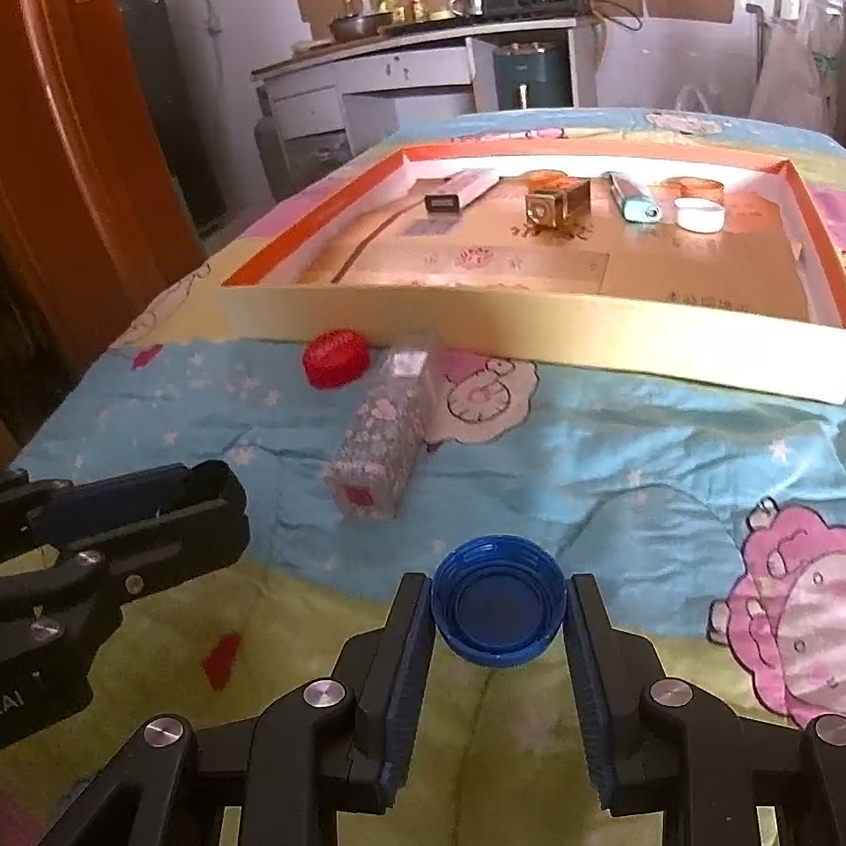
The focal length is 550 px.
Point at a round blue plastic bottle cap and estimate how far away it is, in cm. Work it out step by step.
Position in the image: (498, 610)
Edges: (496, 668), (500, 536)
Size in the image = √((500 - 496)² + (668 - 536)²) = 132 px
Real size ≈ 3.0 cm
Depth = focal length · real size / size in the image = 550 · 3.0 / 132 = 12.5 cm
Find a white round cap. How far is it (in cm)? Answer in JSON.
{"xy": [699, 216], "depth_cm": 27.2}
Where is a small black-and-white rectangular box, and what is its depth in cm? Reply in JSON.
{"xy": [460, 189], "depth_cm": 33.1}
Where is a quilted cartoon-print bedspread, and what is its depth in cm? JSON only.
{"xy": [820, 462], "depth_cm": 16.5}
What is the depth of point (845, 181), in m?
0.366
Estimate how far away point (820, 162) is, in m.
0.403
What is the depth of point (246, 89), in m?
2.043
